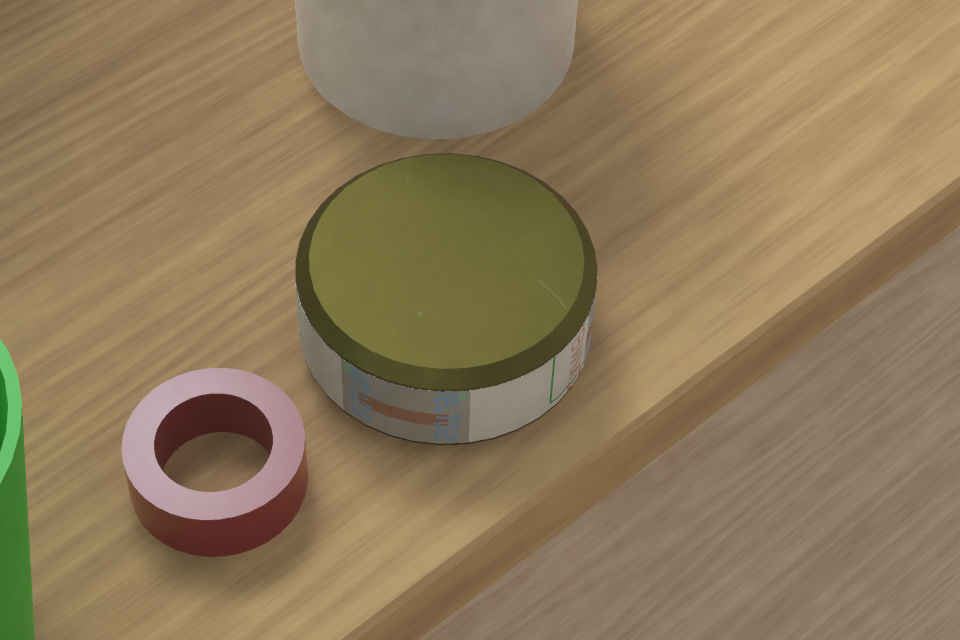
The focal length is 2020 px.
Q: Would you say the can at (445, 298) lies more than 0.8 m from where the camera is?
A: nope
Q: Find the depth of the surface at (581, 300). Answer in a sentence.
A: Relative to the camera, the surface at (581, 300) sits at a depth of 0.558 m.
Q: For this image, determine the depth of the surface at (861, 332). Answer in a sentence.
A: The surface at (861, 332) has a depth from the camera of 1.514 m.
